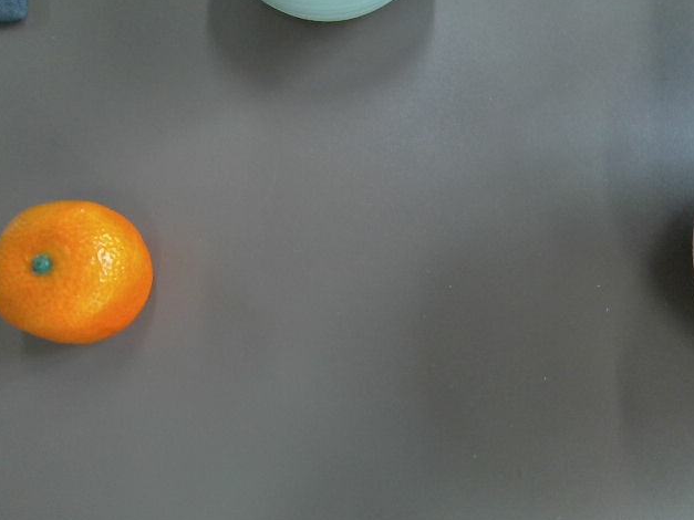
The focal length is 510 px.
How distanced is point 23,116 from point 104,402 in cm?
17.9

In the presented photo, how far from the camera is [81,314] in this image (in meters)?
0.236

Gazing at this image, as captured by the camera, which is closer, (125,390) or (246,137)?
(125,390)

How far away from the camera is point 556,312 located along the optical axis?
0.273 metres

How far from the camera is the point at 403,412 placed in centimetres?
26.9

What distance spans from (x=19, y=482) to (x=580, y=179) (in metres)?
0.346

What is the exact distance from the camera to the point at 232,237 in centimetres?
28.9

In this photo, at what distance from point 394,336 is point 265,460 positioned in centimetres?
9.4

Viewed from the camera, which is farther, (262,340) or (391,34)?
(391,34)

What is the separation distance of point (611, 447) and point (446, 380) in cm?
8.9

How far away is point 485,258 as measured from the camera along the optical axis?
28.0cm

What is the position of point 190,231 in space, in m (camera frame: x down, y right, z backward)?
(-0.016, -0.089, -0.291)

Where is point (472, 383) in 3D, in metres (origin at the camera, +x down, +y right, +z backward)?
(0.065, 0.066, -0.270)

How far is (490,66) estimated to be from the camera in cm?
29.8

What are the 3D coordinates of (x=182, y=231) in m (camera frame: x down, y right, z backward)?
(-0.016, -0.094, -0.291)

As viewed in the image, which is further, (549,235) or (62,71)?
(62,71)

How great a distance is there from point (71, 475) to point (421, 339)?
0.654 feet

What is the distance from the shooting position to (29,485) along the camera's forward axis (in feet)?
0.891

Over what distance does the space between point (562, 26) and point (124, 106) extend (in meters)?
0.265

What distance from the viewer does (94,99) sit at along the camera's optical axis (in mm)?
308

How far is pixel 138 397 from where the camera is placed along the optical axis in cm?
27.7
